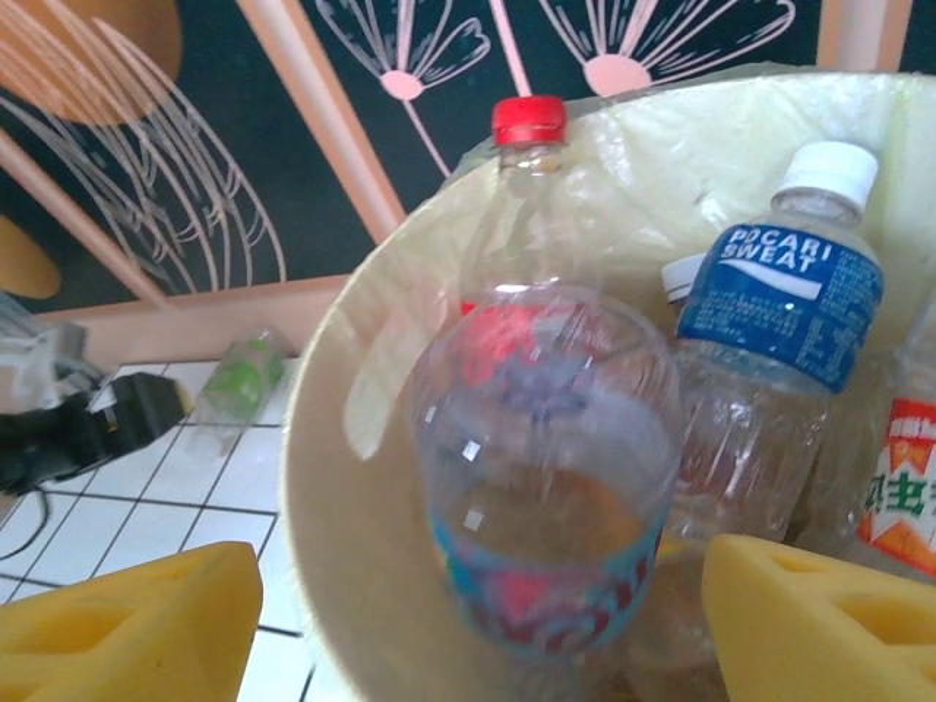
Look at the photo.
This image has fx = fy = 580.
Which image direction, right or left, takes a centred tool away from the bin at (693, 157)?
Left.

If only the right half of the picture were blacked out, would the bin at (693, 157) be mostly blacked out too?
Yes.

